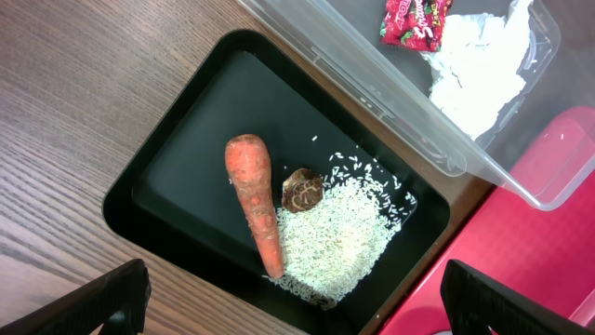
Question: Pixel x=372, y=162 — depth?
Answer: It's about 12.0 in away.

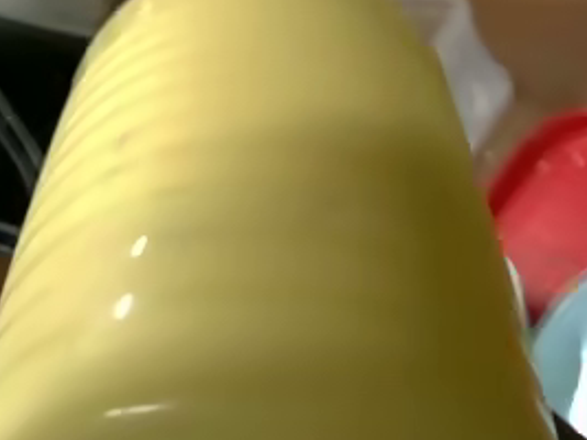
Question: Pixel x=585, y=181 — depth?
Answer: It's about 20.1 in away.

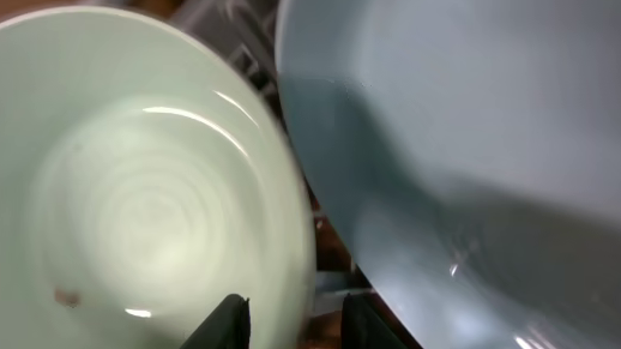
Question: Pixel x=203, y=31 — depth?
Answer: It's about 8.0 in away.

